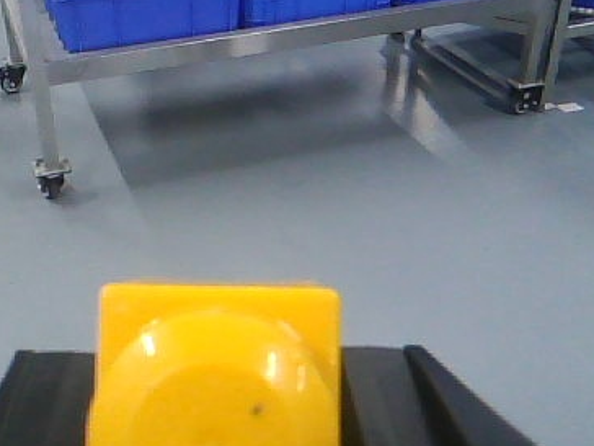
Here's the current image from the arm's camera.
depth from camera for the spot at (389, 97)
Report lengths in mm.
2621 mm
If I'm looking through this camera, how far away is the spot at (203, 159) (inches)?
88.9 in
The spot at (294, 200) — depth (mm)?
2095 mm
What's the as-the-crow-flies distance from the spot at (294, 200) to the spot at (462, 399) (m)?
1.995 m
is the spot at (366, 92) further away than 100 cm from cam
Yes
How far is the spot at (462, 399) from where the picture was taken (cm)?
10.1 cm
